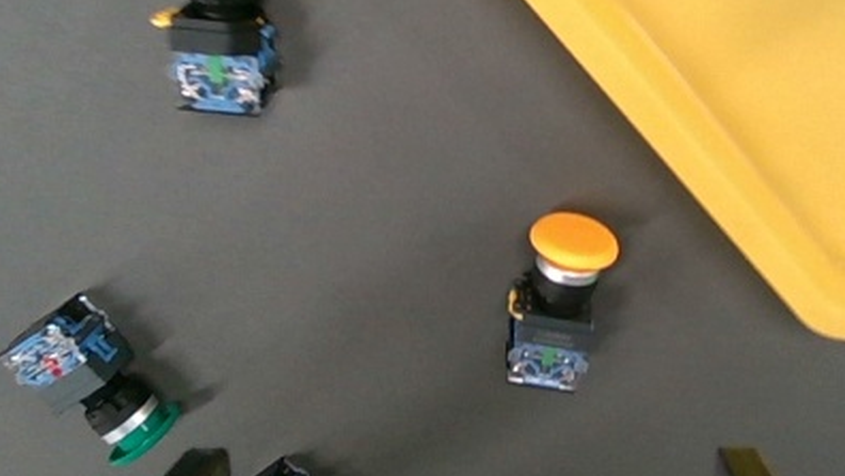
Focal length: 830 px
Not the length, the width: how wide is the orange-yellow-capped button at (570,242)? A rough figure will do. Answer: 4 centimetres
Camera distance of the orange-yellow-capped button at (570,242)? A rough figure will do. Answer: 36 centimetres
